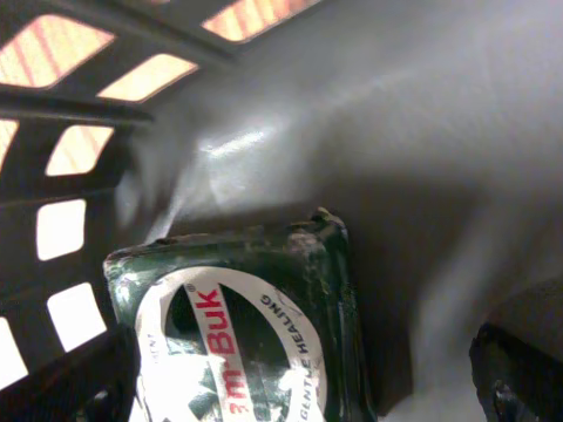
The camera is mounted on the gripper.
### Any idea how far the point at (459, 392) is from the point at (269, 291)?
[a] 6.3 cm
[b] 1.5 cm
[c] 3.1 cm
[d] 12.9 cm
[a]

### Can you tell how far the point at (344, 292) is from the camera?
[a] 5.3 cm
[b] 3.0 cm
[c] 9.3 cm
[d] 1.7 cm
[c]

### Quick one: depth of the point at (255, 77)?
[a] 19.8 cm
[b] 10.5 cm
[c] 5.6 cm
[b]

### Give me the depth of the point at (459, 392).
[a] 10.4 cm
[b] 16.5 cm
[a]

### Depth reading at the point at (401, 138)?
[a] 14.4 cm
[b] 21.4 cm
[c] 9.6 cm
[c]

### Can you tell if the point at (269, 291) is more than 5.6 cm away from the camera?
[a] Yes
[b] No
[a]

